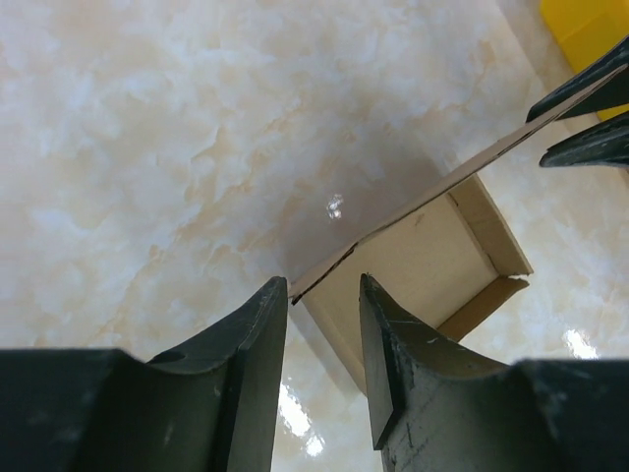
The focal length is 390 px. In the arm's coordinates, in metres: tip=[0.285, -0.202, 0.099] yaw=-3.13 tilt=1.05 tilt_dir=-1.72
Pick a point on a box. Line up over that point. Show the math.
Box: pixel (444, 255)
Going straight down, the gripper lands at: (286, 289)
Offset right in the picture ≈ 0.108 m
Offset up in the picture ≈ 0.023 m
Picture right, in the arm's axes = (cos(yaw), sin(yaw)) = (cos(-3.13), sin(-3.13)) = (-1.000, -0.012)
Picture up, in the arm's axes = (-sin(yaw), cos(yaw)) = (0.012, -1.000)
Move = offset right × picture right + offset up × picture up = 0.108 × (-1.000, -0.012) + 0.023 × (0.012, -1.000) = (-0.108, -0.024) m
Goal = tip + move = (0.285, -0.202) + (-0.108, -0.024) = (0.177, -0.226) m
Distance to move = √((-0.108)² + (-0.024)²) = 0.111 m
Lined up before moving (within 0.02 m)? 0.111 ≥ 0.02, so no
